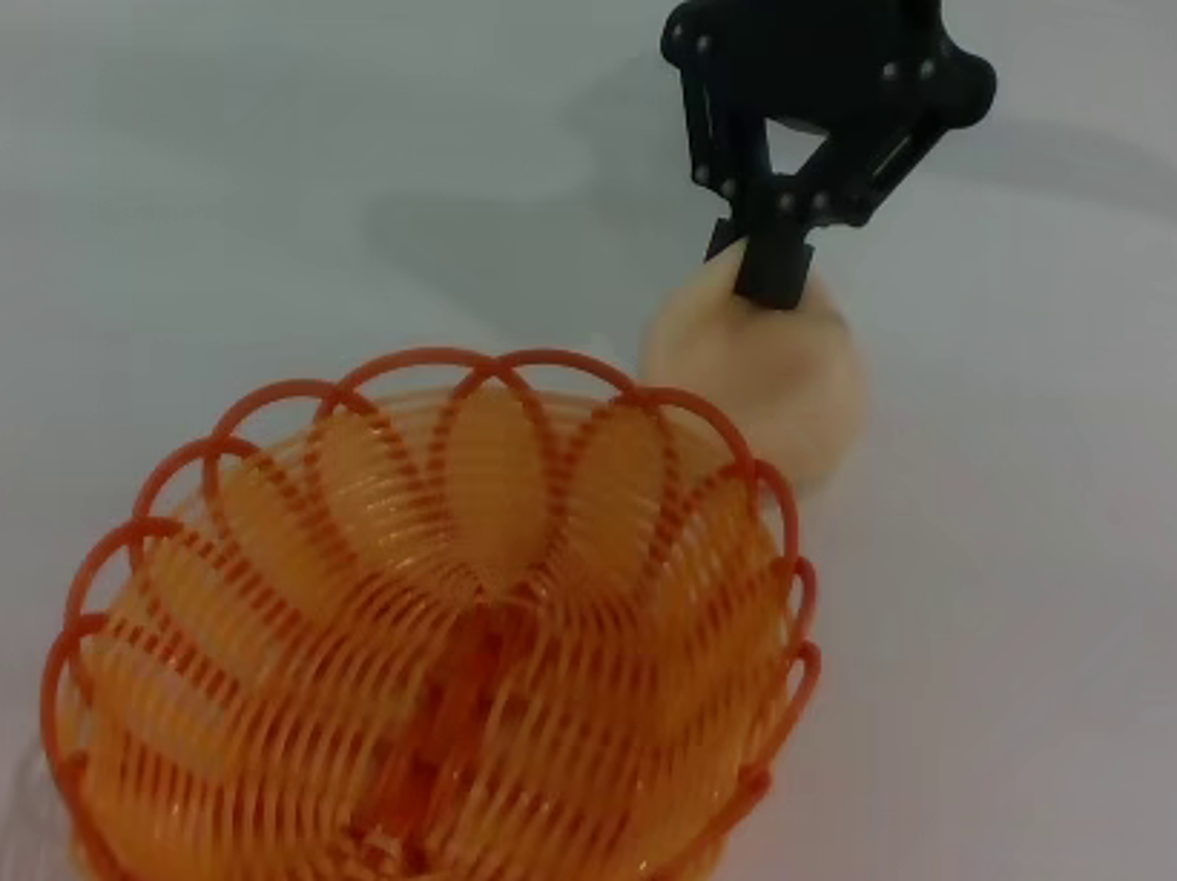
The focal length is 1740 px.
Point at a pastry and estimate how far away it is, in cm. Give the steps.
Position in the image: (767, 377)
Opposite edges: (680, 289), (862, 425)
Span in the image = sqrt((862 - 680)^2 + (425 - 289)^2) = 227 px
Actual span ≈ 5.7 cm
Depth = focal length * actual span / span in the image = 1740 * 5.7 / 227 = 43.7 cm
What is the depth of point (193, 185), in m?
0.578
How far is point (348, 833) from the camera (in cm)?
31.8
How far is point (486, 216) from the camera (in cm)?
56.6
